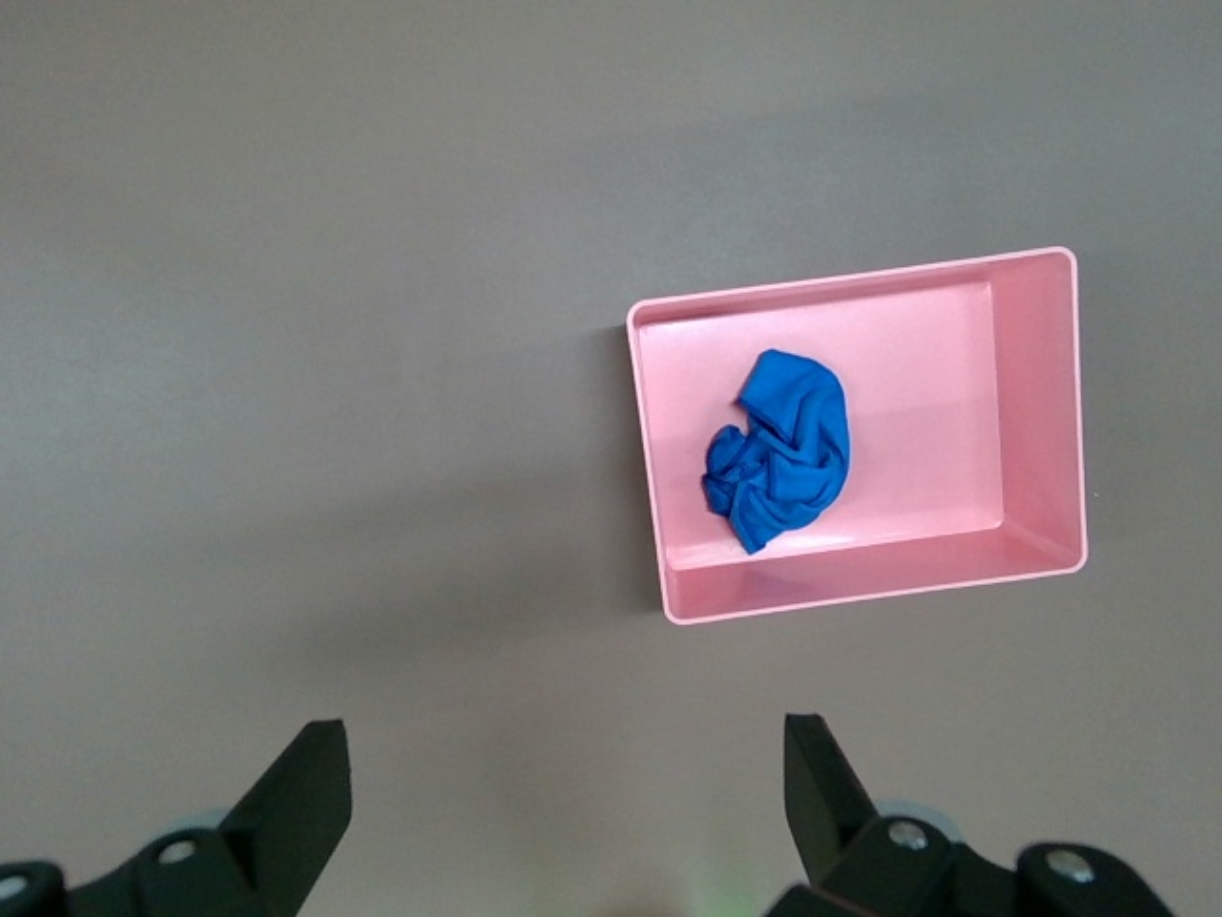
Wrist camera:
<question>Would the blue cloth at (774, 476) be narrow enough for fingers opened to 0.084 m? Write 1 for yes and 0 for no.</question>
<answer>0</answer>
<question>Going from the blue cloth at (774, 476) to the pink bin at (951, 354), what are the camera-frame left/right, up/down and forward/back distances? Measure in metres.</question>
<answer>0.156 m to the right, 0.103 m up, 0.024 m forward.</answer>
